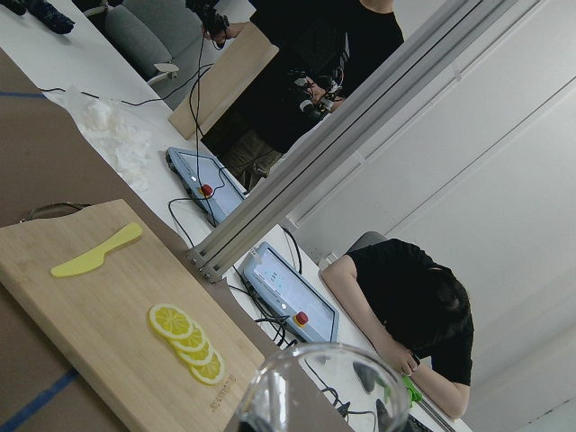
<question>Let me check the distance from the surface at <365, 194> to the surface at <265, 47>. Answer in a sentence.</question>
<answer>A string stretched from the surface at <365, 194> to the surface at <265, 47> would measure 1.464 m.</answer>
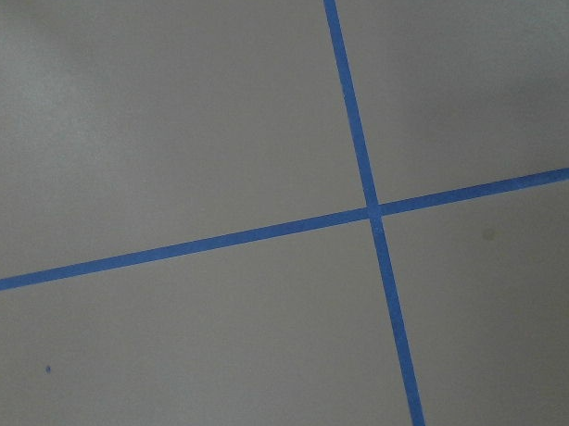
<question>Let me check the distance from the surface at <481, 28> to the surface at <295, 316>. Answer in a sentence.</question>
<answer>A string stretched from the surface at <481, 28> to the surface at <295, 316> would measure 0.294 m.</answer>
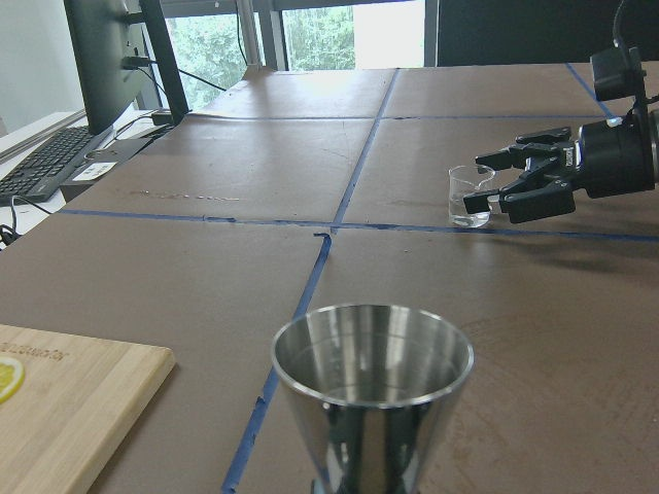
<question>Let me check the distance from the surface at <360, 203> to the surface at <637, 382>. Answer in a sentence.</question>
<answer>A string stretched from the surface at <360, 203> to the surface at <637, 382> would measure 0.364 m.</answer>
